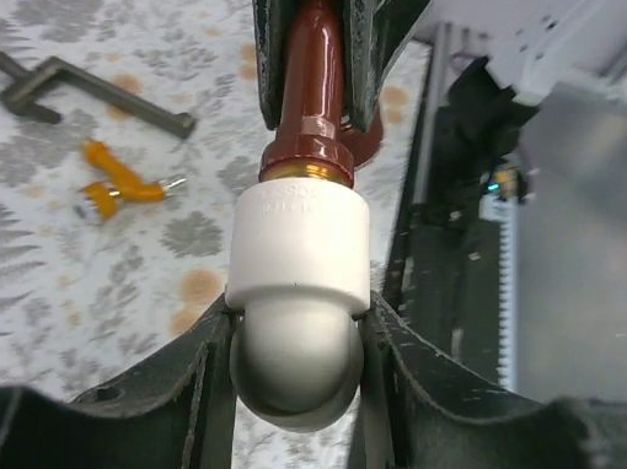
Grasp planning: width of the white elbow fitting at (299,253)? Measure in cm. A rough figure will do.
Approximately 3 cm.

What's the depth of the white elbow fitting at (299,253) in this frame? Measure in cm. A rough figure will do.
Approximately 11 cm.

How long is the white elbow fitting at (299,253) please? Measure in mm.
Approximately 60 mm.

